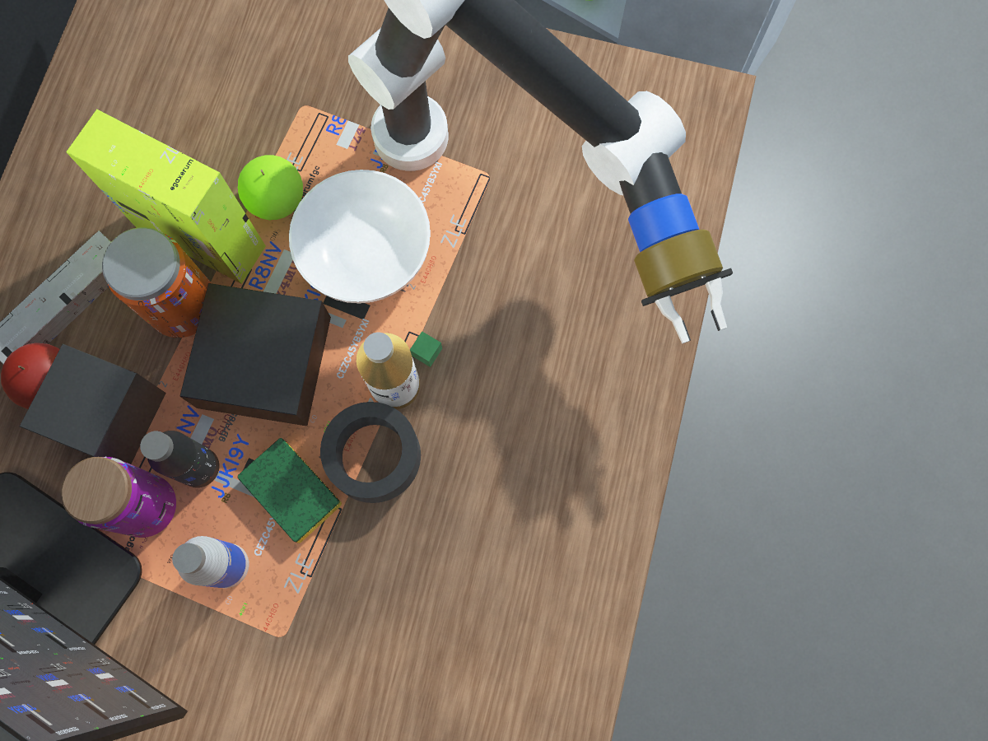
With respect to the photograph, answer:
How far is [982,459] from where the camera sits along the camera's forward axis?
5.829 feet

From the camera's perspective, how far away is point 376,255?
3.927 feet

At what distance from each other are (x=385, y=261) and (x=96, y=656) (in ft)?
1.813

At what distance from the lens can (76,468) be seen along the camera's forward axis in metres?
0.983

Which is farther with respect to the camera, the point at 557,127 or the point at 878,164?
the point at 878,164

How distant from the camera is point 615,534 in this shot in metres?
1.113

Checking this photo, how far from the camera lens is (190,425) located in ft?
3.766

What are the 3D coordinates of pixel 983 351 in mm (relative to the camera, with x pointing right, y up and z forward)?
(938, 36, 1828)

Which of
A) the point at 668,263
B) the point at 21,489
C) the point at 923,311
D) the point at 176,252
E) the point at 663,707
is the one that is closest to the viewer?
the point at 668,263

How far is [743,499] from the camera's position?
176.0 cm

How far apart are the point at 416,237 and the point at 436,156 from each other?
11.5cm

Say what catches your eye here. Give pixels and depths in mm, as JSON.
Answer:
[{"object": "jar", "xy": [118, 497], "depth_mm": 975}, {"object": "box", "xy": [256, 354], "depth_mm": 1101}]

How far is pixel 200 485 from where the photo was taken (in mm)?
1117

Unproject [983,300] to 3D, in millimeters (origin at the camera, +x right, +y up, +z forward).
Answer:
(952, 137, 1854)

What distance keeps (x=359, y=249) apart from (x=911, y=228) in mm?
1221

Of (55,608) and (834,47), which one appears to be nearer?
(55,608)

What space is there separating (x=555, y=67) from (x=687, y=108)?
1.352 feet

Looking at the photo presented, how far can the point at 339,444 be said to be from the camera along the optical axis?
3.643ft
